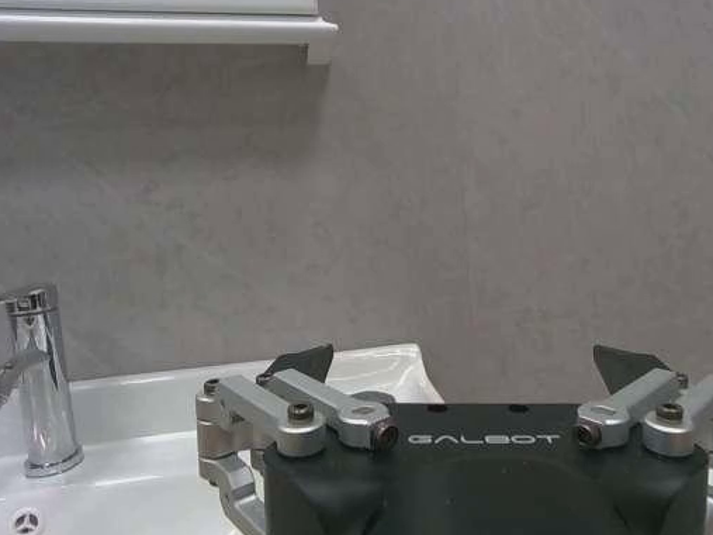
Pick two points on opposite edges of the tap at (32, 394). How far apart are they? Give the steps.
True size ≈ 18.8 cm
Opposite edges: (16, 290), (45, 475)
Apparent size = √((45 - 16)² + (475 - 290)²) = 187 px
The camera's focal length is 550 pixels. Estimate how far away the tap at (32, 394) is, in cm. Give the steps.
Distance from the camera = focal length × true size / apparent size = 550 × 18.8 / 187 = 55.3 cm
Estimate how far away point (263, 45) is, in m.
0.659
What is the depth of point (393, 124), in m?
0.702
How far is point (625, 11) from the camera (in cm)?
77.8
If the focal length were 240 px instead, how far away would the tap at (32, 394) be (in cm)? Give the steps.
Distance from the camera = focal length × true size / apparent size = 240 × 18.8 / 187 = 24.1 cm
